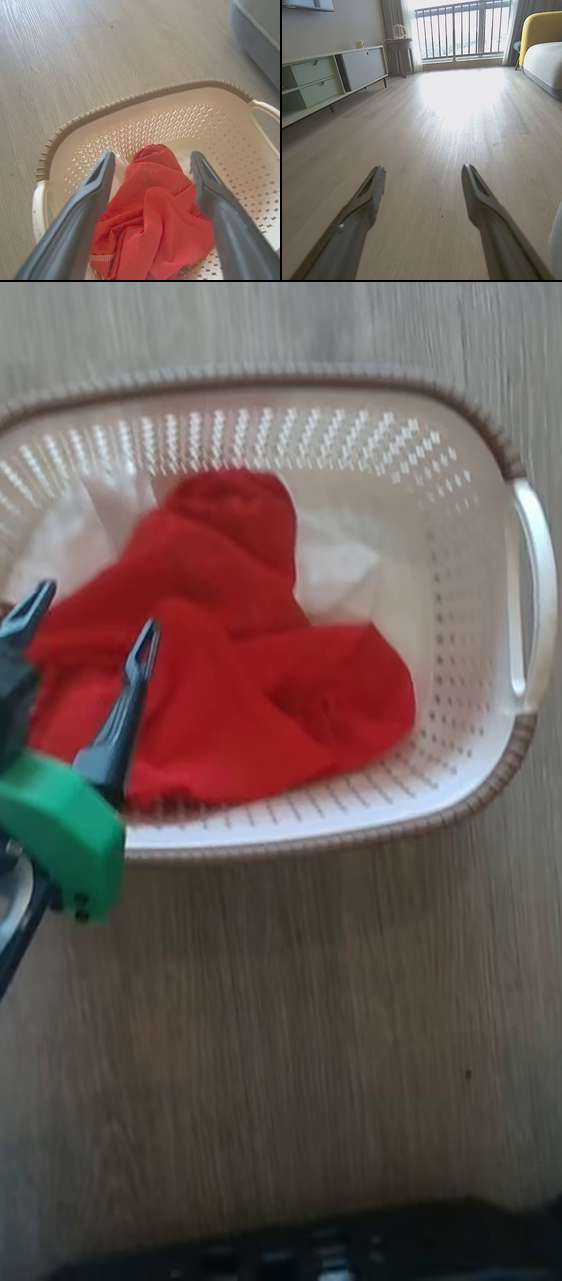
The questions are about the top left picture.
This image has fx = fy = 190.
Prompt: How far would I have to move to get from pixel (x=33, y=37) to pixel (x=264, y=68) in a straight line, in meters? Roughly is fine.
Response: I get 0.58 m.

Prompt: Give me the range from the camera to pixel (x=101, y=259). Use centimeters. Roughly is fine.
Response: The depth is 22 cm.

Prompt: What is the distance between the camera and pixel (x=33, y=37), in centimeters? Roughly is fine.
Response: It's roughly 48 cm from the lens.

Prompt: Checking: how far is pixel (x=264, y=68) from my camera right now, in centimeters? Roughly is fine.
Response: 44 cm or so.

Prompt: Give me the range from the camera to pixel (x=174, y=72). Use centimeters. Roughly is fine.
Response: The camera is 47 cm from pixel (x=174, y=72).

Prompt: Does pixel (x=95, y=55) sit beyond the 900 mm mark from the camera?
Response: No.

